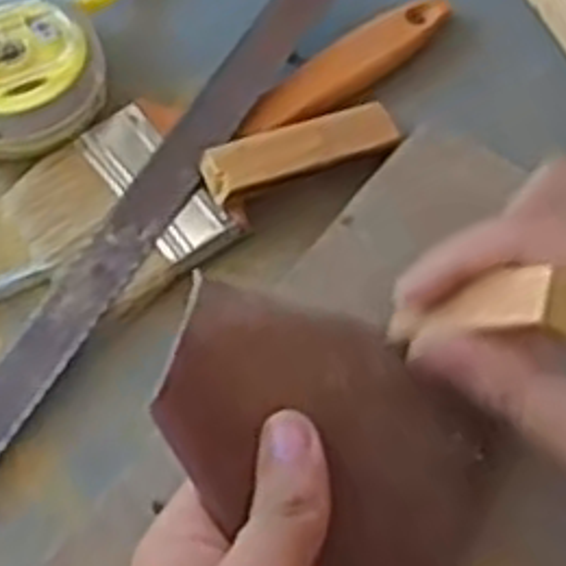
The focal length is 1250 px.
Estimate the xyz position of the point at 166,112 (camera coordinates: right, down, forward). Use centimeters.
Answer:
(-4.4, -6.4, 46.5)

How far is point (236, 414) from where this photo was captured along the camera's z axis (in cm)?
34.6

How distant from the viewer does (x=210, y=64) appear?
48.8 cm

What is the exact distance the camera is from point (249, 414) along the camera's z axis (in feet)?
1.14

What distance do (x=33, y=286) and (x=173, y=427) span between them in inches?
4.82

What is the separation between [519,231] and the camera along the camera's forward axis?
345 millimetres

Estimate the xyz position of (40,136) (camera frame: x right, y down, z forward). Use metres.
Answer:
(-0.089, -0.054, 0.453)

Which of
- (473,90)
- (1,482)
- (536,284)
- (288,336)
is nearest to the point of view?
(536,284)

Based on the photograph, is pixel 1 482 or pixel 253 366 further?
pixel 1 482

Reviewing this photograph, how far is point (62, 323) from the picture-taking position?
0.42 meters

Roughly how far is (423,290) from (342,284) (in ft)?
0.19

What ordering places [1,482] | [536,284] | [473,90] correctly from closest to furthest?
[536,284]
[1,482]
[473,90]

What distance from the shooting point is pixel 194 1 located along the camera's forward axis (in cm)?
50.9

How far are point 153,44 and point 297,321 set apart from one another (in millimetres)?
176

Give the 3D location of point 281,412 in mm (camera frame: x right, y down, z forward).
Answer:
(0, 36, 350)

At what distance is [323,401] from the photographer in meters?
0.36

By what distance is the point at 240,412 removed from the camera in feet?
1.14

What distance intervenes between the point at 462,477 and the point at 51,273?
0.16 metres

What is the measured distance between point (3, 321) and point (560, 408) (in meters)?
0.20

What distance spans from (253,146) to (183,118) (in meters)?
0.03

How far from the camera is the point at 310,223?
0.46m

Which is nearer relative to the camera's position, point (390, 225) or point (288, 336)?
point (288, 336)

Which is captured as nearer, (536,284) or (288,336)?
(536,284)
